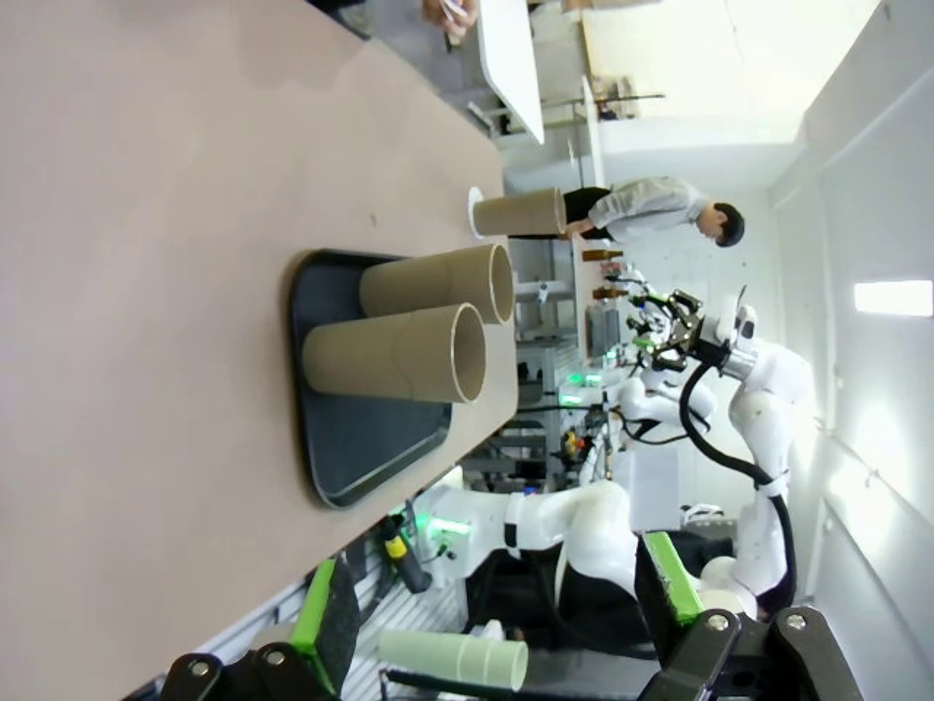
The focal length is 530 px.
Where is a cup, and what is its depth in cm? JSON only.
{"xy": [475, 276], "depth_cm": 51.7}
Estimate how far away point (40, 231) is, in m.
0.228
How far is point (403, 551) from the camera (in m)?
0.878
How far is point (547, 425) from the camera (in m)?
2.475
